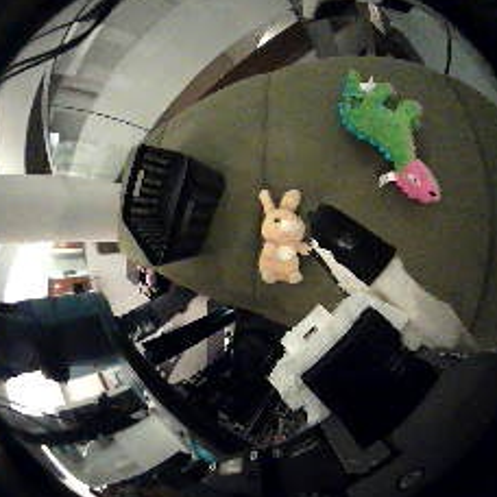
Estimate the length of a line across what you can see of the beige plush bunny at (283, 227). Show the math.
Actual size ≈ 16.7 cm
Edges: (283, 197), (283, 282)
Apparent size = 282 − 197 = 85 px
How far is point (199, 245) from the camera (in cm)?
46.9
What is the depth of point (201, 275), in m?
0.509
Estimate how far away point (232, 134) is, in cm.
42.3
